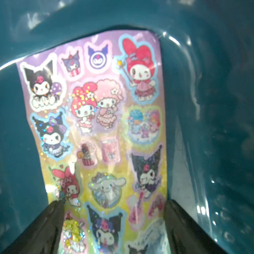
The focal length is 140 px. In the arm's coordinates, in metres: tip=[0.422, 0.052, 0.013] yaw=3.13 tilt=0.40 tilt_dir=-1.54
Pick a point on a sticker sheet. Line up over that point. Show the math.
Sticker sheet: at (102, 122)
Where the gripper would land: (114, 207)
Gap right in the picture ≈ -0.008 m
Gap up in the picture ≈ 0.054 m
Picture right, in the arm's axes = (cos(yaw), sin(yaw)) = (cos(3.13), sin(3.13)) = (-1.000, 0.012)
Picture up, in the arm's axes = (-sin(yaw), cos(yaw)) = (-0.012, -1.000)
Move = gap right × picture right + gap up × picture up = -0.008 × (-1.000, 0.012) + 0.054 × (-0.012, -1.000) = (0.007, -0.054) m
Goal = tip + move = (0.422, 0.052) + (0.007, -0.054) = (0.429, -0.002) m
Length of the move = √(0.007² + (-0.054)²) = 0.054 m
Lined up to begin with (within 0.02 m)? 0.054 ≥ 0.02, so no
